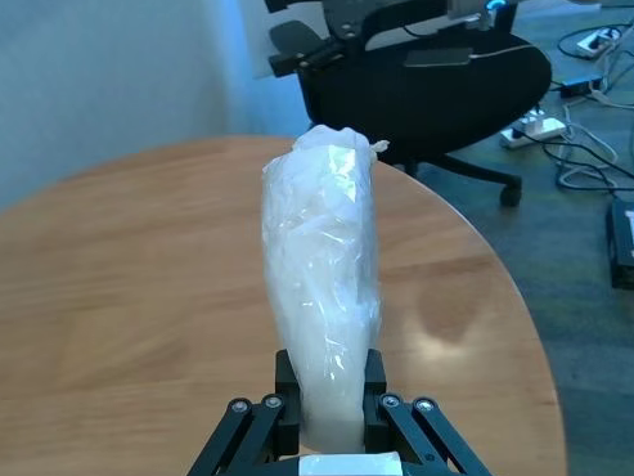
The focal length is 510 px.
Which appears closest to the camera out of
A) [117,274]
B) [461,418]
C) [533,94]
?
[461,418]

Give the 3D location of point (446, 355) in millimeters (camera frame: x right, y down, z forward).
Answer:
(85, 77, 337)

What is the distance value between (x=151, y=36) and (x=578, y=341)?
1.096 metres

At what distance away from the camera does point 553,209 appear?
1445 millimetres

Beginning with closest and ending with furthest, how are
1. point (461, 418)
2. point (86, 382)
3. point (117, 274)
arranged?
1. point (461, 418)
2. point (86, 382)
3. point (117, 274)

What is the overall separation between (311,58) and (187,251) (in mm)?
199

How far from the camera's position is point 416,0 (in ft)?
1.305

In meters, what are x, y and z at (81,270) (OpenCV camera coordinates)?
(-0.216, 0.030, 0.455)

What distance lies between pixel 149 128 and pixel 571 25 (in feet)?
6.683

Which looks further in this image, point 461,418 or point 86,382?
point 86,382

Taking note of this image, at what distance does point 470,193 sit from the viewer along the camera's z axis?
5.057ft

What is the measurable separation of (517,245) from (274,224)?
1312 millimetres

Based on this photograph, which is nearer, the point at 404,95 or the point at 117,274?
the point at 117,274

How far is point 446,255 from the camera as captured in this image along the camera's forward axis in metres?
0.396

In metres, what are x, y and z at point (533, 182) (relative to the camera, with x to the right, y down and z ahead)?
(0.649, -0.169, 1.534)

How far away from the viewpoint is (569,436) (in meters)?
1.015

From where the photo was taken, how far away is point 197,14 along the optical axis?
1.033 metres

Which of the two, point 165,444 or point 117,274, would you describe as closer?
point 165,444

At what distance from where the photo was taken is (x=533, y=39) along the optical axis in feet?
7.080

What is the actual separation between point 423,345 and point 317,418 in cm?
20.7

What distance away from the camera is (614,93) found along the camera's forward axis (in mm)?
1797

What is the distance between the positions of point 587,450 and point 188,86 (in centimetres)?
105.9

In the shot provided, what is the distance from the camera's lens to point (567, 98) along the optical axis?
181.2cm
